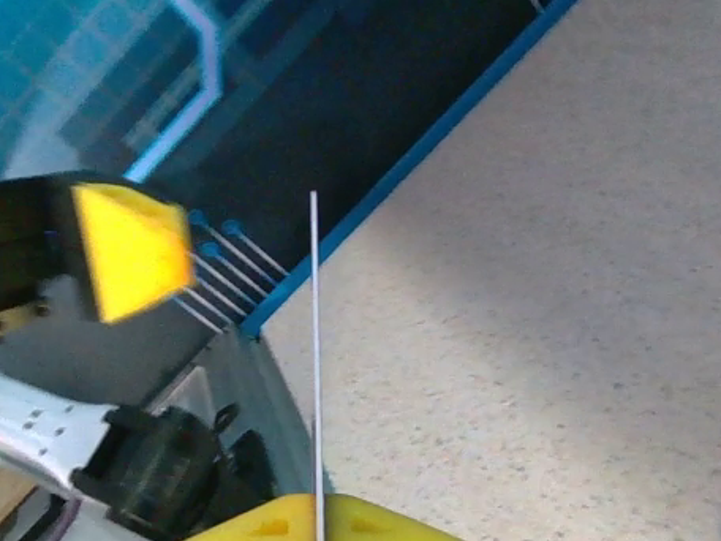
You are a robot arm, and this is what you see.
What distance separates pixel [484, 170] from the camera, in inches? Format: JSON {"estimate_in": 23.8}
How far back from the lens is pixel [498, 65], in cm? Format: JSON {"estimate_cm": 73.2}
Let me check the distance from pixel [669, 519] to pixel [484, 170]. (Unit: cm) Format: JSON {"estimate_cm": 37.1}
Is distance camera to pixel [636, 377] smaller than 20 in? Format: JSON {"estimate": true}
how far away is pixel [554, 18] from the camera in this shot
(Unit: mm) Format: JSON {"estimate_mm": 710}
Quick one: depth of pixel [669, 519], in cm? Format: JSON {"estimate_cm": 30.7}
